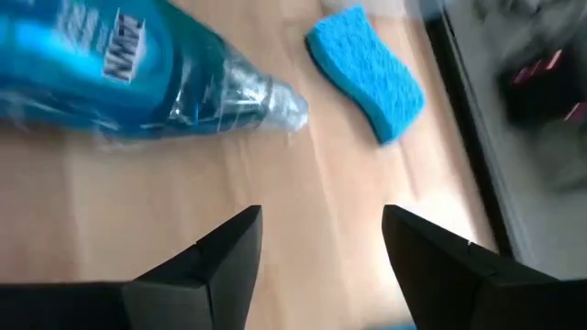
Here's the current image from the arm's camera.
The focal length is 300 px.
**Question:** Is the bottle farther from or closer to the camera than the sponge? State which.
**Answer:** closer

**Question:** Which horizontal side of the robot's hand does the bottle occupy in the photo?
**Answer:** left

**Question:** Gripper fixed: must the sponge move left to align with it? Answer yes or no.
**Answer:** yes

